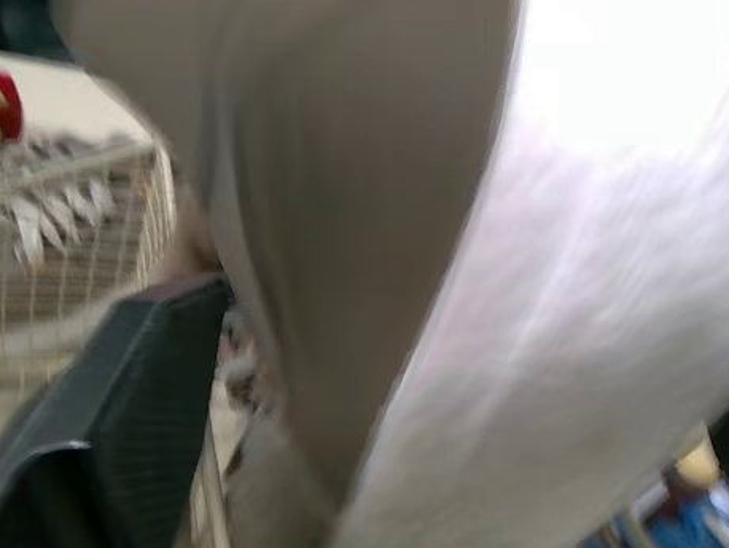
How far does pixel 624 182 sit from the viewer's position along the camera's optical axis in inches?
2.42

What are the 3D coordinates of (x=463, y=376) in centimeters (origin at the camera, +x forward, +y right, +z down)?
(6.6, 1.1, 1.1)

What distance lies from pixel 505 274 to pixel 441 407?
16 mm

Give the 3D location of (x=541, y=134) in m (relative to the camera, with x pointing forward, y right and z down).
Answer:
(0.060, 0.018, -0.014)

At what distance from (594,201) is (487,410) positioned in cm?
2.5

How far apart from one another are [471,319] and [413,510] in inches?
1.11

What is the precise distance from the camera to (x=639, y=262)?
63 millimetres

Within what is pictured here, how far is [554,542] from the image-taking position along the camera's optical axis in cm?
8.5

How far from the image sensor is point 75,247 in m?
0.33

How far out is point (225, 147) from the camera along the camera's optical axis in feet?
0.30

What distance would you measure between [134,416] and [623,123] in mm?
60

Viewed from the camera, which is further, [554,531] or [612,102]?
[554,531]

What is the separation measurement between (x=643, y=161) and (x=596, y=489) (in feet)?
0.14

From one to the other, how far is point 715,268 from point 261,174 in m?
0.06

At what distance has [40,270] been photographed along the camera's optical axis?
327 millimetres

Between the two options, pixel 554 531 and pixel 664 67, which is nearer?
pixel 664 67

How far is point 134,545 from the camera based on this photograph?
0.223 ft

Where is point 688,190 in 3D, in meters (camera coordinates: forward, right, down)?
(0.062, 0.034, -0.009)

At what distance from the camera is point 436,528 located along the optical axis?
0.256 ft

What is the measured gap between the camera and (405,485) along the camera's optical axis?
74mm
